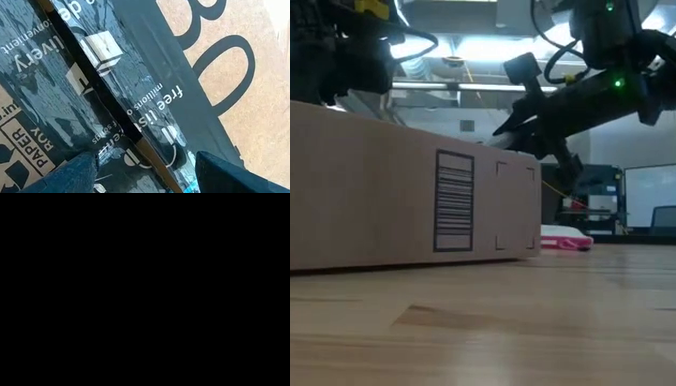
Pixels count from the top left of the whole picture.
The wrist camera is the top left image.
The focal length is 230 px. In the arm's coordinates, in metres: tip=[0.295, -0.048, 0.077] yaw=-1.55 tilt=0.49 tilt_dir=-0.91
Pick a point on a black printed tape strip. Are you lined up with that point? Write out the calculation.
Black printed tape strip: pixel (134, 83)
Spot straight below the gripper: (131, 155)
Offset right in the picture: about -0.003 m
Offset up in the picture: about 0.036 m
Picture right, in the arm's axes = (cos(yaw), sin(yaw)) = (cos(-1.55), sin(-1.55)) = (0.021, -1.000)
Picture up, in the arm's axes = (-sin(yaw), cos(yaw)) = (1.000, 0.021)
Move = offset right * picture right + offset up * picture up = -0.003 * (0.021, -1.000) + 0.036 * (1.000, 0.021) = (0.036, 0.004) m
Goal = tip + move = (0.295, -0.048) + (0.036, 0.004) = (0.331, -0.044) m
Distance to move = sqrt(0.036^2 + 0.004^2) = 0.036 m
Lined up (within 0.02 m)? 0.036 >= 0.02, so no
